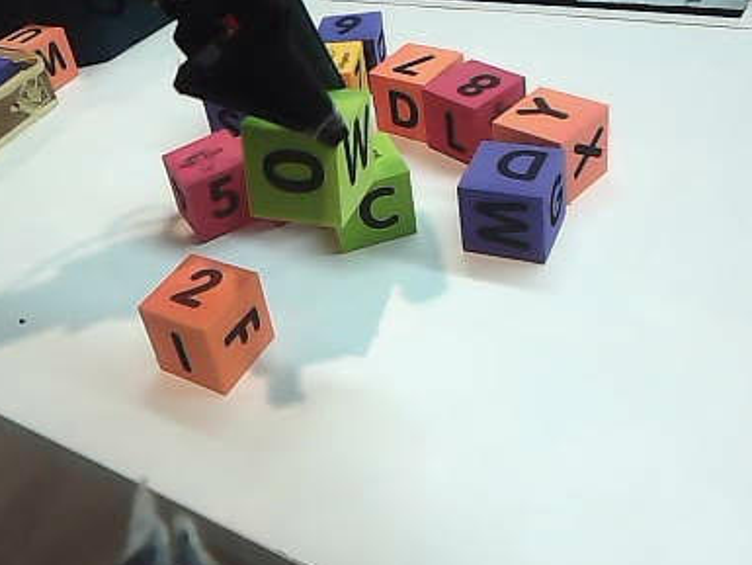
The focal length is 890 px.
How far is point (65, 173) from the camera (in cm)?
73.6
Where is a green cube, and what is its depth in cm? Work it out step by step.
Pixel: (301, 180)
Edge pixels: (245, 159), (372, 159)
Span in the image = 372 - 245 = 127 px
Real span ≈ 6.4 cm
Distance from the camera = focal length × real span / span in the image = 890 × 6.4 / 127 = 44.9 cm
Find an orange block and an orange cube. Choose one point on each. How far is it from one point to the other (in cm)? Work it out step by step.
Orange block: at (206, 317), depth ≈ 47.7 cm
Orange cube: at (36, 40), depth ≈ 84.7 cm
Offset in the image plane ≈ 28.0 cm
Depth offset = 84.7 - 47.7 = 37.0 cm
Straight-line distance = √(offset in the image plane² + depth offset²) = √(28.0² + 37.0²) = 46.4 cm
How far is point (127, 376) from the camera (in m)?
0.525
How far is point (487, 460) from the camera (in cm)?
42.6
